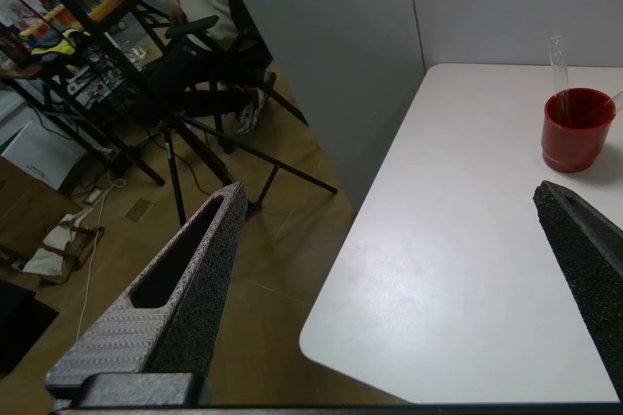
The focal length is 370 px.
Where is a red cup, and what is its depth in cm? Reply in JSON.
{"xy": [573, 136], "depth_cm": 46.7}
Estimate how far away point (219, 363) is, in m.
1.377
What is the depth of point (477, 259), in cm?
49.5
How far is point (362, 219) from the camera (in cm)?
58.5
